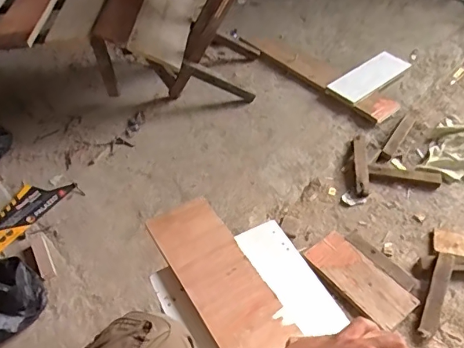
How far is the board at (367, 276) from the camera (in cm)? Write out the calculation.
Edges: (318, 241), (409, 313)
Real size ~ 24.0 cm
Size in the image = sqrt((409 - 318)**2 + (313 - 241)**2) = 116 px
Focal length ~ 450 px
Depth = focal length * real size / size in the image = 450 * 24.0 / 116 = 93.1 cm
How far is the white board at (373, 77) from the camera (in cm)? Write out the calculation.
Edges: (326, 89), (410, 64)
Real size ~ 25.2 cm
Size in the image = sqrt((410 - 326)**2 + (89 - 64)**2) = 88 px
Depth = focal length * real size / size in the image = 450 * 25.2 / 88 = 128.9 cm
